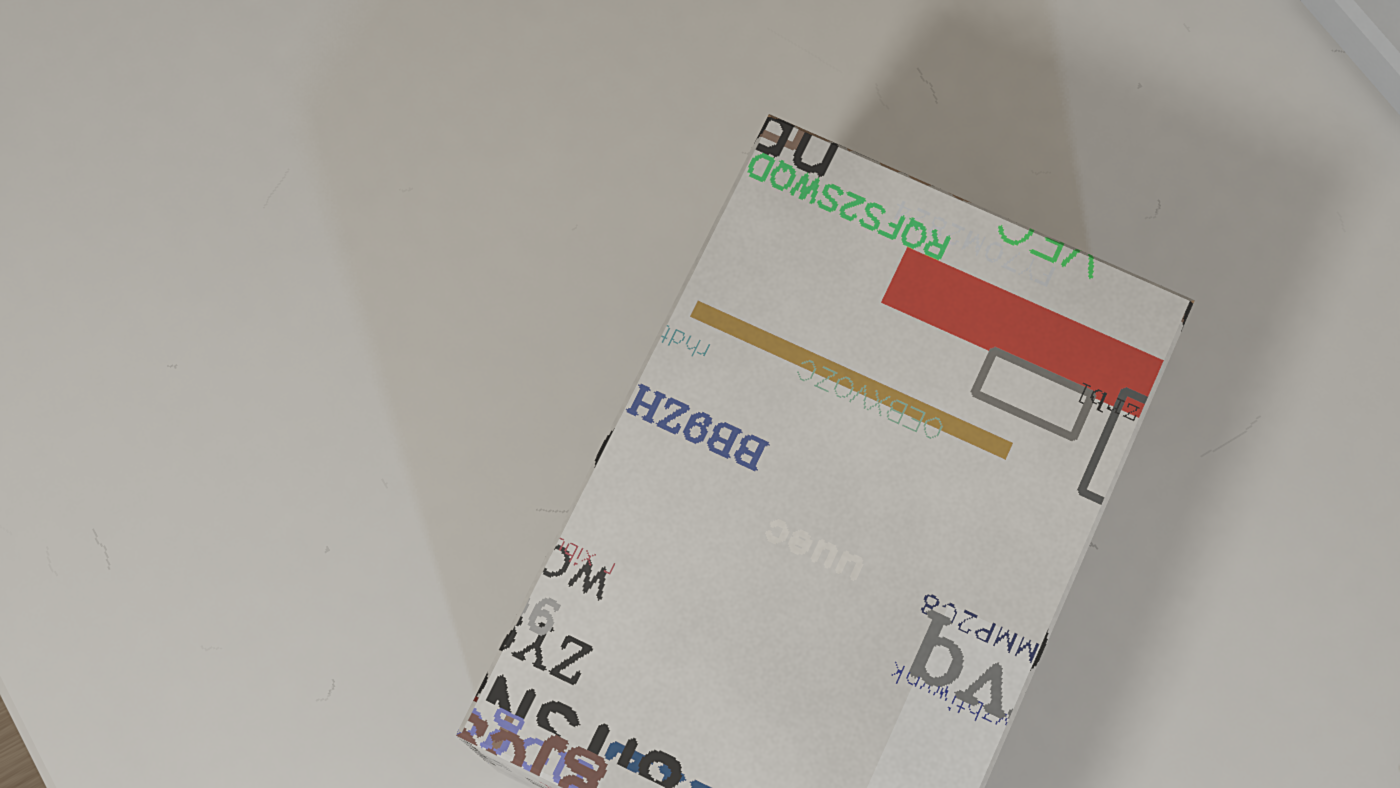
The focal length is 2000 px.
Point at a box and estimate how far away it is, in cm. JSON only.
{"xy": [831, 496], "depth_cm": 31.7}
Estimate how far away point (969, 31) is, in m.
0.412
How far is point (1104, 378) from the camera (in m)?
0.322
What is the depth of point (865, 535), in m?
0.315
